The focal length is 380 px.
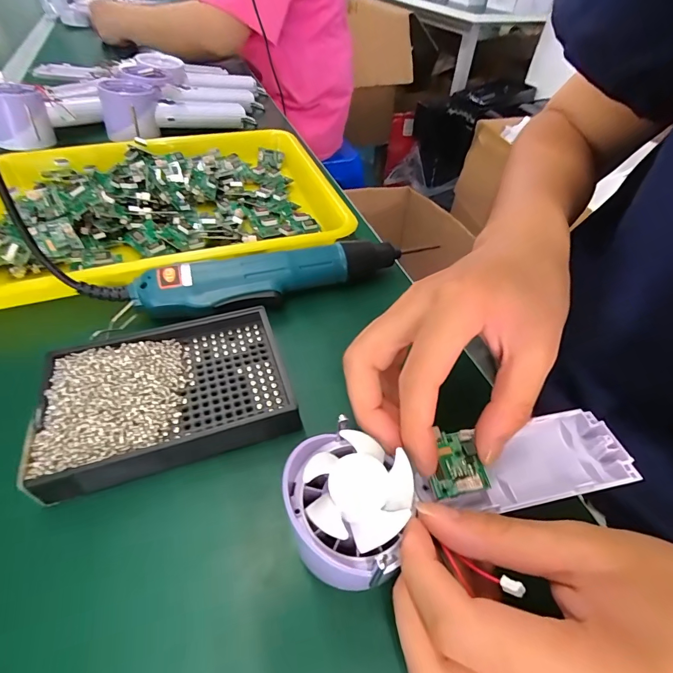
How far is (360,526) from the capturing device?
0.16m

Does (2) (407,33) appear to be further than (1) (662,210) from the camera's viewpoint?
Yes

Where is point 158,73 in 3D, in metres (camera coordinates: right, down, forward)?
(-0.238, -0.351, 0.507)

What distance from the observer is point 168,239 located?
32.6cm

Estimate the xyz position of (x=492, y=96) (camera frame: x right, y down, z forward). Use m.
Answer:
(0.524, -0.807, 1.278)

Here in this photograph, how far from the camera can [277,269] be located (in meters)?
0.29

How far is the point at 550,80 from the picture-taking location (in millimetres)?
1286

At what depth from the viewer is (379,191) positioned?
1062 millimetres

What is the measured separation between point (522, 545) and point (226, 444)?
15.1cm

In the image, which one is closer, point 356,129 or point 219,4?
point 219,4

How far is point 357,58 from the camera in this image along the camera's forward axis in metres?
1.23

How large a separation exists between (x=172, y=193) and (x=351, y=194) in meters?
0.73

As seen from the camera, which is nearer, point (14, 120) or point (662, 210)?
point (662, 210)

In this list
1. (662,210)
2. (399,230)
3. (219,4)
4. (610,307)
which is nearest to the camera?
(662,210)

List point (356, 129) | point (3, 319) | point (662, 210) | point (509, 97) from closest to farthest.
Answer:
1. point (662, 210)
2. point (3, 319)
3. point (509, 97)
4. point (356, 129)

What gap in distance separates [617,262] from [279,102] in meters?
0.89

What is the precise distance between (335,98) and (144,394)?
94.2 cm

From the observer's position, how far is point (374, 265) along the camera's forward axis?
1.062ft

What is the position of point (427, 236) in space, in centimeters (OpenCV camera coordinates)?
(27.9, -30.9, 117.0)

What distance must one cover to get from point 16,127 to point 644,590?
648 mm

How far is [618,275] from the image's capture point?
0.25m

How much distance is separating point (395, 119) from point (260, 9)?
99.2 cm

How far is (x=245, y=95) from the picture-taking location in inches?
22.33
